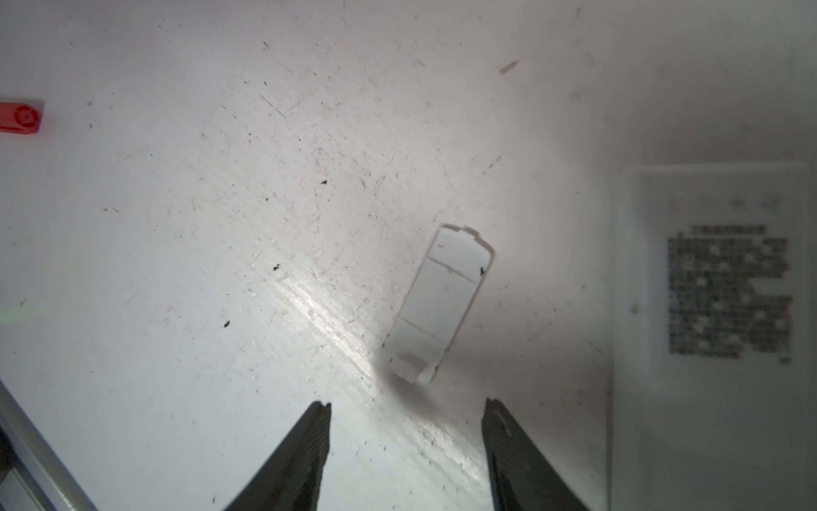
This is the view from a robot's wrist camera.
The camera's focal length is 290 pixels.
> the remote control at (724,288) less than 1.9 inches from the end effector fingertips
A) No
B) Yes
A
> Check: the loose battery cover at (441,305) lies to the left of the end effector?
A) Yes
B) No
B
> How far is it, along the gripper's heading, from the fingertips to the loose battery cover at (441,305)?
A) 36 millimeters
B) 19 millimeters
A
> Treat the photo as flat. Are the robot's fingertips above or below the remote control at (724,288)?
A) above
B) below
B
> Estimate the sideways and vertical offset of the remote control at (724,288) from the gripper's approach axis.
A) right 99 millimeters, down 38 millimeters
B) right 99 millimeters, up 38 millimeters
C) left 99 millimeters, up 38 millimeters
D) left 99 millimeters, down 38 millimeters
B
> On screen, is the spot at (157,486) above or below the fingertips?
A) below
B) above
A
